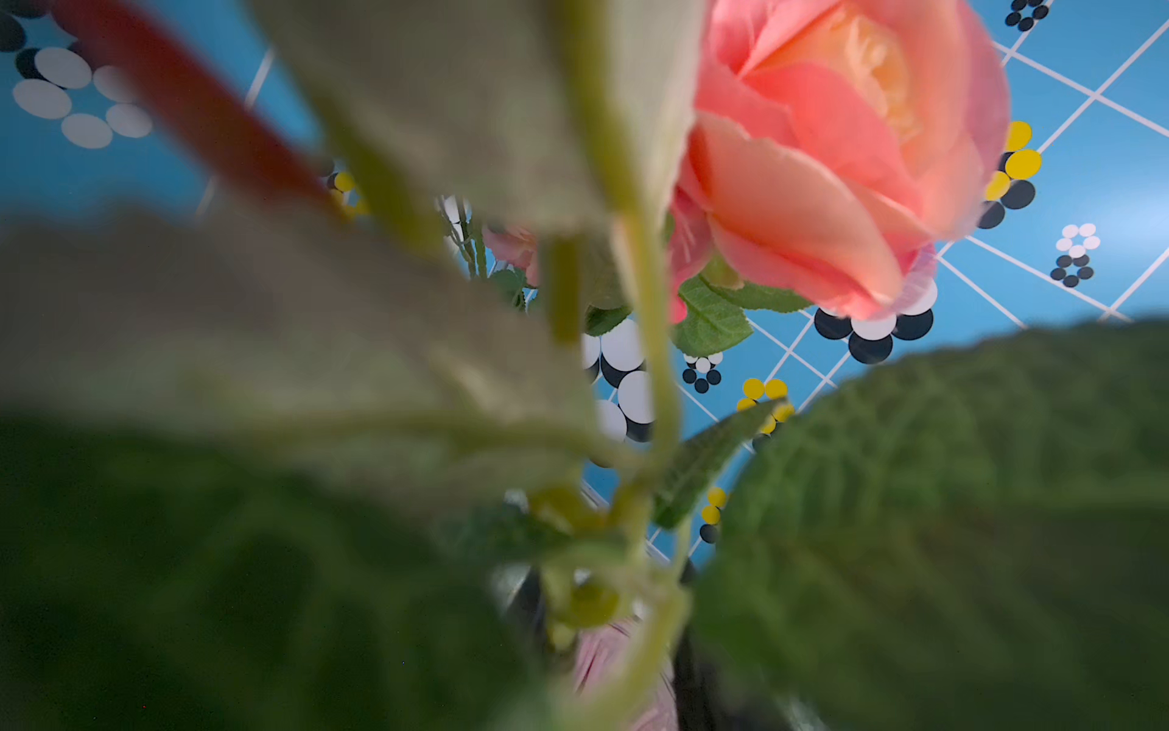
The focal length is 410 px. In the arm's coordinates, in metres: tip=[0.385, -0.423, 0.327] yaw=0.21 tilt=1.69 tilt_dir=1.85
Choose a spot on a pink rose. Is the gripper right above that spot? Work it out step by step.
Pink rose: pixel (841, 159)
Spot straight below the gripper: (604, 574)
Error right in the picture ≈ -0.007 m (as if seen from straight overhead; perspective puts the point's pixel right of the landing spot)
Error up in the picture ≈ 0.000 m
Picture right, in the arm's axes = (cos(yaw), sin(yaw)) = (cos(0.21), sin(0.21)) = (0.978, 0.208)
Picture up, in the arm's axes = (-sin(yaw), cos(yaw)) = (-0.208, 0.978)
Move = error right × picture right + error up × picture up = -0.007 × (0.978, 0.208) + 0.000 × (-0.208, 0.978) = (-0.007, -0.001) m
New position = tip + move = (0.385, -0.423) + (-0.007, -0.001) = (0.378, -0.424) m
Distance to move = √((-0.007)² + (-0.001)²) = 0.007 m
Lined up (within 0.02 m)? 0.007 < 0.02, so yes
